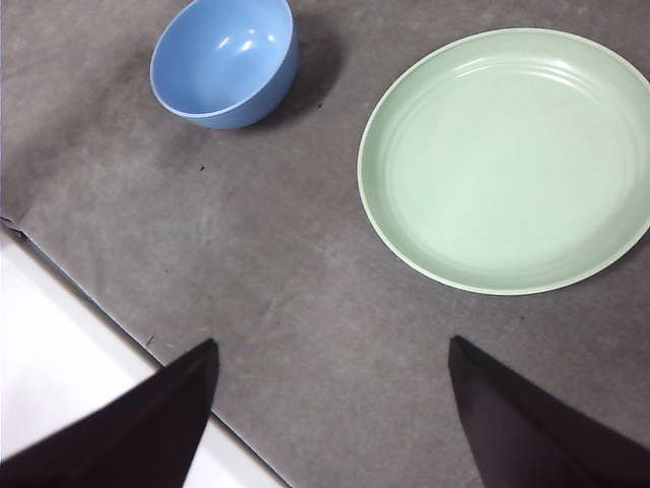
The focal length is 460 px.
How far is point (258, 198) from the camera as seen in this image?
0.391m

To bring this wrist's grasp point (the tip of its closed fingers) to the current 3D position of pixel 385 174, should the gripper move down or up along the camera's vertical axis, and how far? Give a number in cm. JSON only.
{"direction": "up", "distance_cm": 8.2}

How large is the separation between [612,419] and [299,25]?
1.333 ft

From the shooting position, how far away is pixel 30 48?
1.853 feet

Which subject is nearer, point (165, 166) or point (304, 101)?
point (304, 101)

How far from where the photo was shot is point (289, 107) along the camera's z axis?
0.413 m

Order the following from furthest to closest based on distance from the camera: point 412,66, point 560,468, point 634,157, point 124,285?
point 124,285 > point 412,66 > point 634,157 > point 560,468

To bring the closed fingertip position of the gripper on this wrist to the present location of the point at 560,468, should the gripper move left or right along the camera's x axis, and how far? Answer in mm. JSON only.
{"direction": "right", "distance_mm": 35}

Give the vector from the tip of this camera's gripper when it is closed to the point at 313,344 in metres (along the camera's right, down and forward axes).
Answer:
(-0.015, 0.045, 0.213)

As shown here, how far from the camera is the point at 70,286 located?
0.426 metres

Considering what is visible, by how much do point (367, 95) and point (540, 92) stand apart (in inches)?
5.31

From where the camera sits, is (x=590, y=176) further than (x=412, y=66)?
No

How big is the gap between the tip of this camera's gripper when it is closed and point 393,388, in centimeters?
20.2

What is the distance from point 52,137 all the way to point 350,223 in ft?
1.184

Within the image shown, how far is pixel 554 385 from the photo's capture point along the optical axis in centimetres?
28.1

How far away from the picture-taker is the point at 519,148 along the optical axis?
334 millimetres

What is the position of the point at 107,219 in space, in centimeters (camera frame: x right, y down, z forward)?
(-21.4, -2.2, 43.6)

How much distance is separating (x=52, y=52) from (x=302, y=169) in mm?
385

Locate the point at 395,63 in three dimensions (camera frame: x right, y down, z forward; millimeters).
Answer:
(53, -152, 390)

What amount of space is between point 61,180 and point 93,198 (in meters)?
0.054

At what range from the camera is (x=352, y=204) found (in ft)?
1.187

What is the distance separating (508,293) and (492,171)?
0.323 ft

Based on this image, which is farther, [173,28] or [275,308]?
[173,28]

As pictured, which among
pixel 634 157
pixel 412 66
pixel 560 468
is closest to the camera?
pixel 560 468

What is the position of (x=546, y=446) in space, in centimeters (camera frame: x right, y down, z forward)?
(3.5, 3.4, 7.6)

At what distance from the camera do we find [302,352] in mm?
337

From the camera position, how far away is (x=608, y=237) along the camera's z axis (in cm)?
29.1
